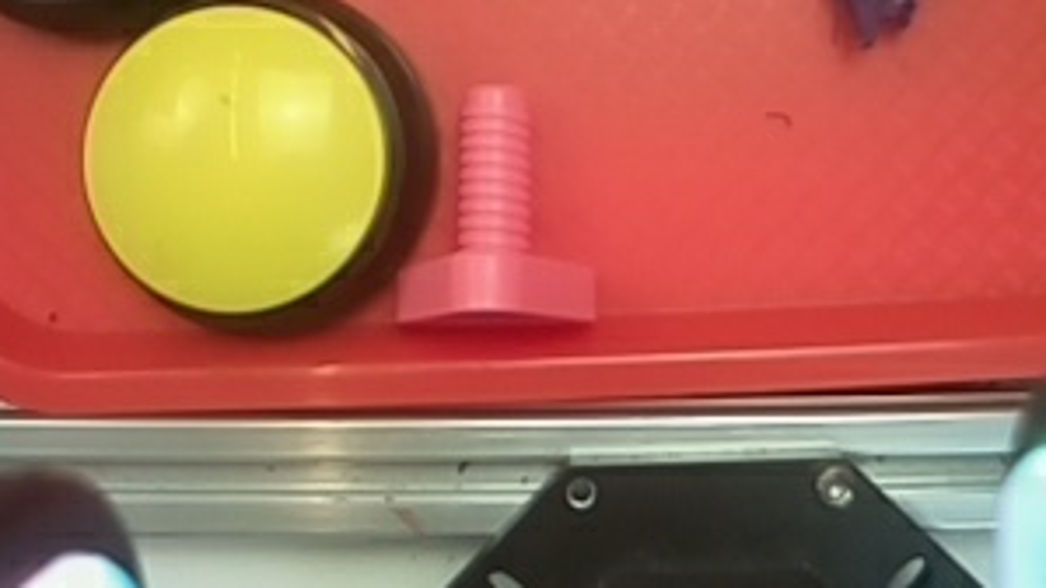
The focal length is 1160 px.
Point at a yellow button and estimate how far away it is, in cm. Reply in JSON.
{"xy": [239, 138], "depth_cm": 25.9}
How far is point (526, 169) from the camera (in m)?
0.278
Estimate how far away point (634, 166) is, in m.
0.289
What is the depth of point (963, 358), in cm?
27.7
